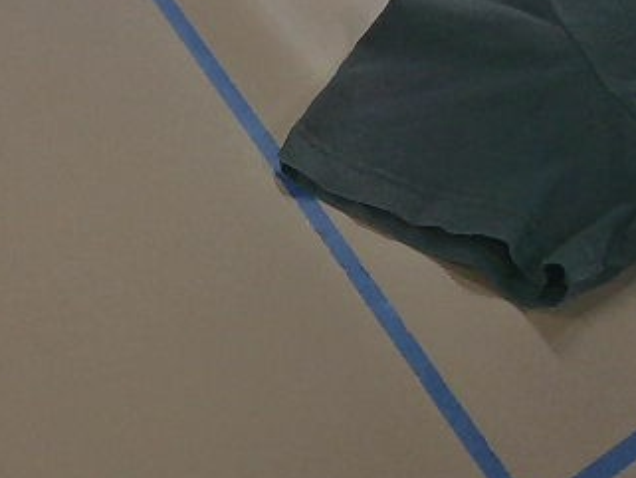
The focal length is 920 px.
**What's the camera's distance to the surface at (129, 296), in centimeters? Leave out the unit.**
45.3

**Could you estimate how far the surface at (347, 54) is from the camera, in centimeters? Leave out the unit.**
53.0

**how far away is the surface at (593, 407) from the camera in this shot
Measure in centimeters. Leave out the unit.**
43.5

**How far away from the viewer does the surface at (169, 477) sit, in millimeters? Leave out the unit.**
414

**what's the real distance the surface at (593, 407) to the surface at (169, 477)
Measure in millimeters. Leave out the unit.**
196

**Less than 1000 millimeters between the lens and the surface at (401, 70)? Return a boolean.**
true

